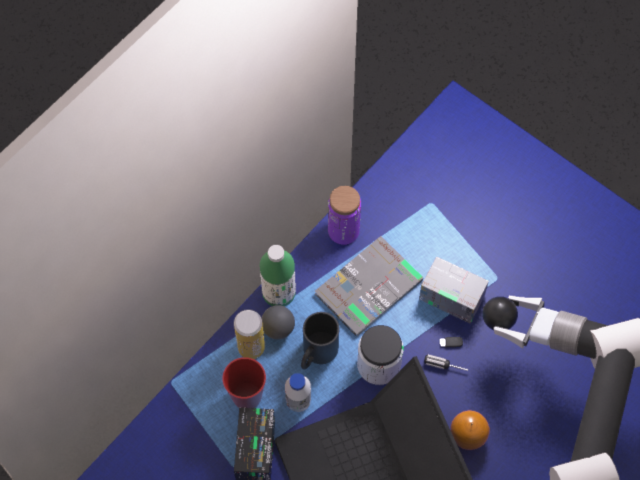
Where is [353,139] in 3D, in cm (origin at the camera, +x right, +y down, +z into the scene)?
(9.6, -28.8, 389.4)

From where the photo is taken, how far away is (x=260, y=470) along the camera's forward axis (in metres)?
2.489

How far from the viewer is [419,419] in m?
2.482

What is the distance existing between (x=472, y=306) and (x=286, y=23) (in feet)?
2.255

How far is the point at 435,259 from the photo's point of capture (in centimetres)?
267.3

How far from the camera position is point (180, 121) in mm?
2642

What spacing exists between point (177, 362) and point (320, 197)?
0.581m

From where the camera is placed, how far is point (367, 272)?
2.724 metres

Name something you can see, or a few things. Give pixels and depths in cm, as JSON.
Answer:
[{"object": "mug", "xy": [320, 339], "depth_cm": 267.5}, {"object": "can", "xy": [249, 334], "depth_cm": 254.2}]

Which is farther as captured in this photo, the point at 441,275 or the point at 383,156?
the point at 383,156

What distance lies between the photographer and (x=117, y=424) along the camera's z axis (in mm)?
3448

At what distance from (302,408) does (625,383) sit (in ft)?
2.013

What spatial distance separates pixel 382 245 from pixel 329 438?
417 mm

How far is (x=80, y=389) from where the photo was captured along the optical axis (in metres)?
3.092

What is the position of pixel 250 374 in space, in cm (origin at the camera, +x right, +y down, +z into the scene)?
(-13.3, 25.8, 260.4)

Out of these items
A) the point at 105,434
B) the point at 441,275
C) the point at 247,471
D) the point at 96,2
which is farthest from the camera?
the point at 96,2

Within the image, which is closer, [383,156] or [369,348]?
[369,348]

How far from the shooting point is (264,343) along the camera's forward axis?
265.6cm
